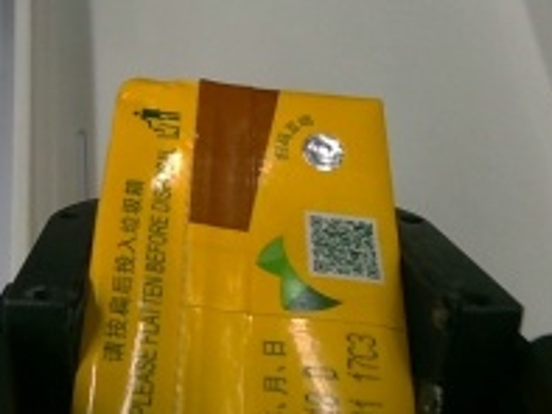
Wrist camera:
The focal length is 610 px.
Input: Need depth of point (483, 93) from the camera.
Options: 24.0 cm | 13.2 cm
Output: 24.0 cm
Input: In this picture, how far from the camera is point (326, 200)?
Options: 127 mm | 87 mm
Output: 87 mm
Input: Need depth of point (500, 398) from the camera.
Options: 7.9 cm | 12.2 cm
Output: 7.9 cm
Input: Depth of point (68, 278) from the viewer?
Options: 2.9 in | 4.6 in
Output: 2.9 in
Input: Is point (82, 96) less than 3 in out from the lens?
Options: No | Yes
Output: No
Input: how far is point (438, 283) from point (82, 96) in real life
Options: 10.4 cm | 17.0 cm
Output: 17.0 cm
